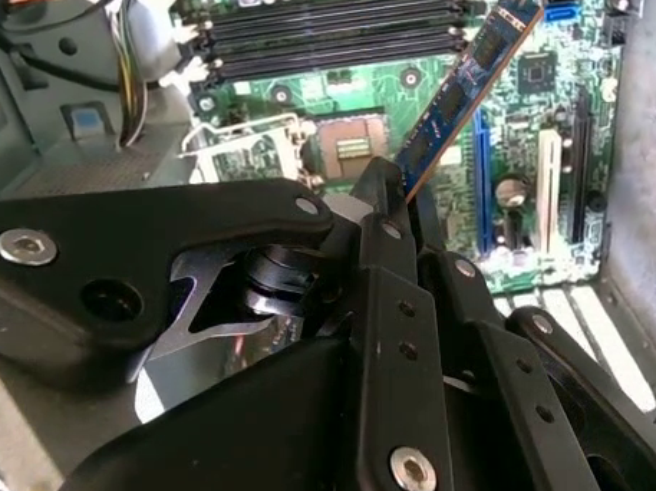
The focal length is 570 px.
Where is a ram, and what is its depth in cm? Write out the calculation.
Position in the image: (467, 89)
Opposite edges: (403, 174), (524, 1)
Size in pixels = √((524 - 403)² + (174 - 1)²) = 211 px
Physical size ≈ 5.4 cm
Depth = focal length · physical size / size in pixels = 570 · 5.4 / 211 = 14.6 cm
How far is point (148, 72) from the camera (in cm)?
32.3
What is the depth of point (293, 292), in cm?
11.1
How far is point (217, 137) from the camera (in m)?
0.326
